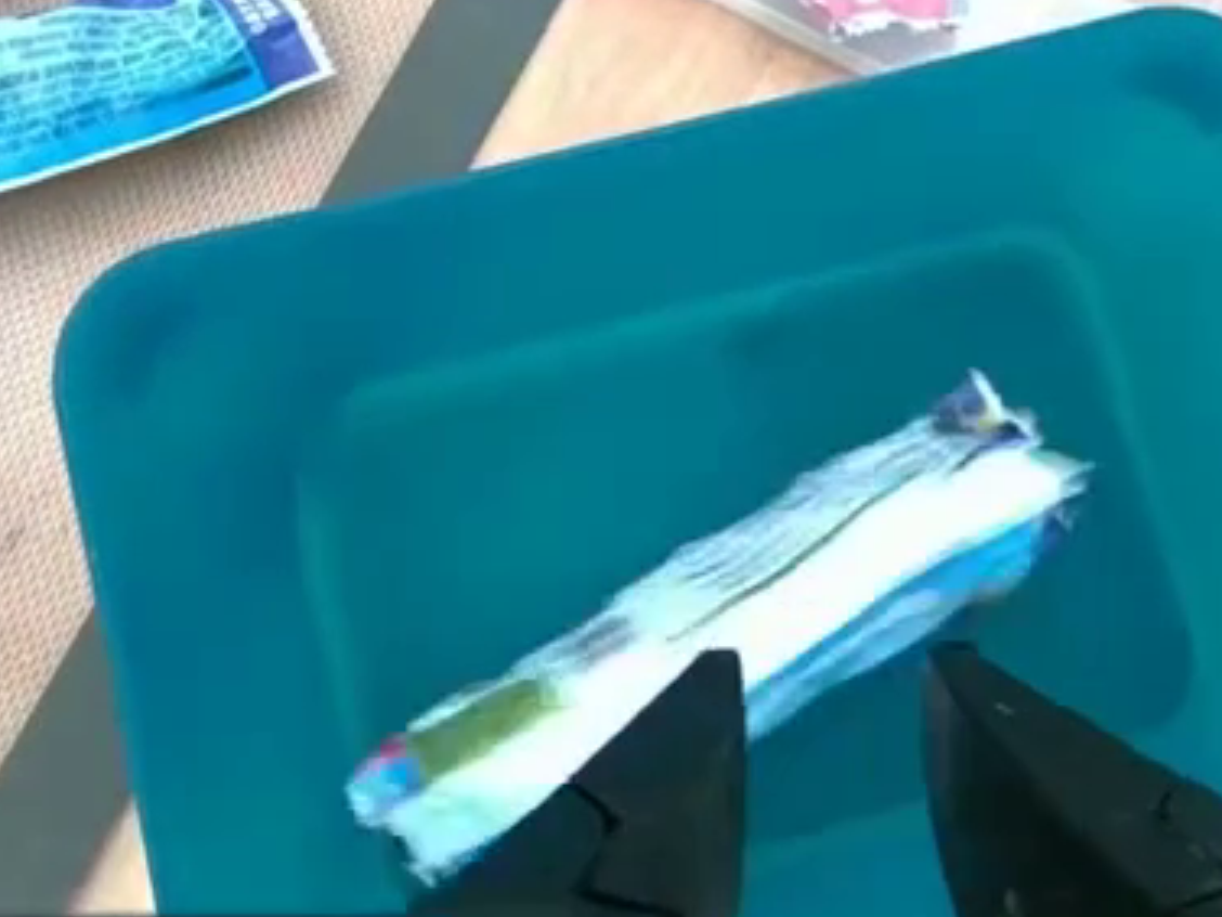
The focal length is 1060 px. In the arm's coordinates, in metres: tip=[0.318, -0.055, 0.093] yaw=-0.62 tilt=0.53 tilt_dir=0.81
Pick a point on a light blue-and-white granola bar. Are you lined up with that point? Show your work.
Light blue-and-white granola bar: at (719, 616)
Spot straight below the gripper: (756, 679)
Error right in the image: about -0.007 m
Error up in the image: about 0.011 m
Image right, in the arm's axes = (cos(yaw), sin(yaw)) = (cos(-0.62), sin(-0.62)) = (0.814, -0.581)
Image up, in the arm's axes = (-sin(yaw), cos(yaw)) = (0.581, 0.814)
Move = error right * image right + error up * image up = -0.007 * (0.814, -0.581) + 0.011 * (0.581, 0.814) = (0.001, 0.013) m
Target = tip + move = (0.318, -0.055) + (0.001, 0.013) = (0.319, -0.042) m
Length of the move = sqrt(0.001^2 + 0.013^2) = 0.013 m
Lined up (within 0.02 m)? 0.013 < 0.02, so yes
